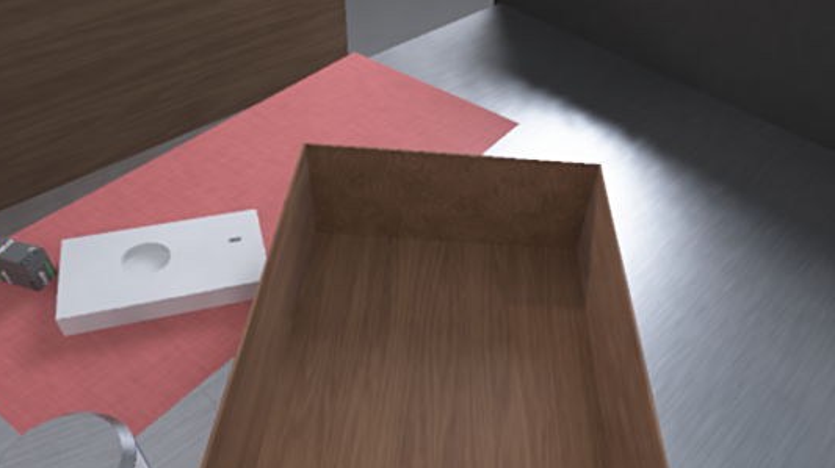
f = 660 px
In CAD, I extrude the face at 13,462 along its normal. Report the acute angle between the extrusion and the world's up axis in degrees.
Roughly 1°.
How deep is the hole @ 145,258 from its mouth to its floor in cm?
Roughly 0.8 centimeters.
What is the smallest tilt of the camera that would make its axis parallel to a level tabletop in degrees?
Roughly 42°.
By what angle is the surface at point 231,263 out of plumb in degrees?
Roughly 90°.
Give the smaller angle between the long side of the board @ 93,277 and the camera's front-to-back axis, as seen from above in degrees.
Roughly 72°.
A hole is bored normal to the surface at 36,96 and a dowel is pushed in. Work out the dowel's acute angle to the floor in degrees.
Roughly 0°.
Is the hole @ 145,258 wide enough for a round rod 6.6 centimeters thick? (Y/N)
N.
